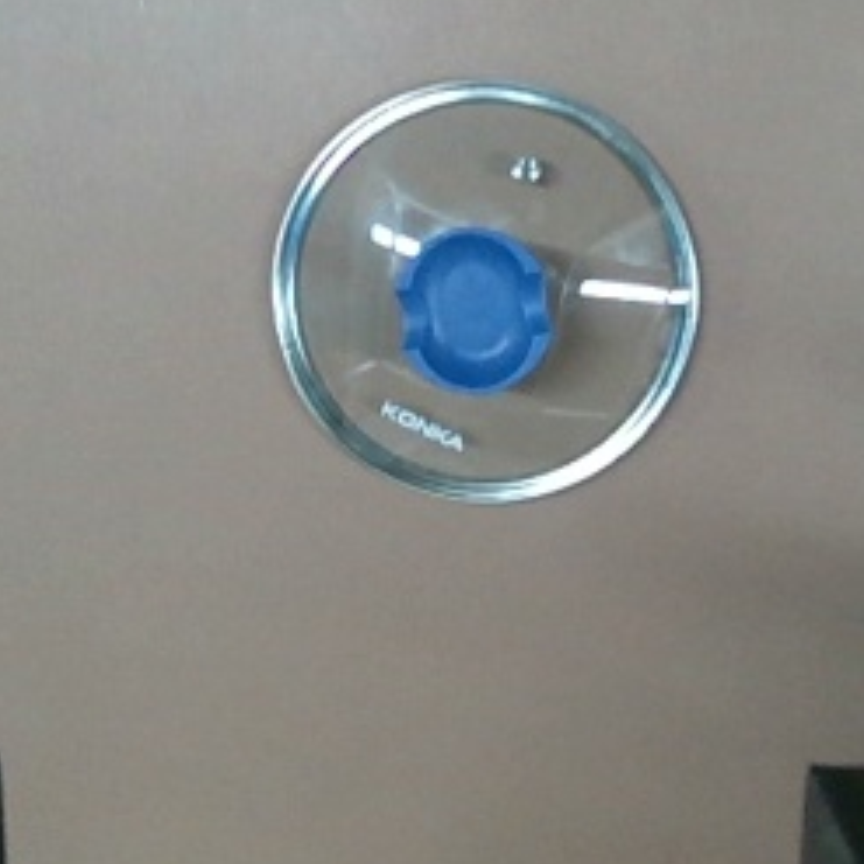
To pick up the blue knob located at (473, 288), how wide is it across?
It's about 5.3 cm across.
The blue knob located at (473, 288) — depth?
The blue knob located at (473, 288) sits about 50.2 cm away.
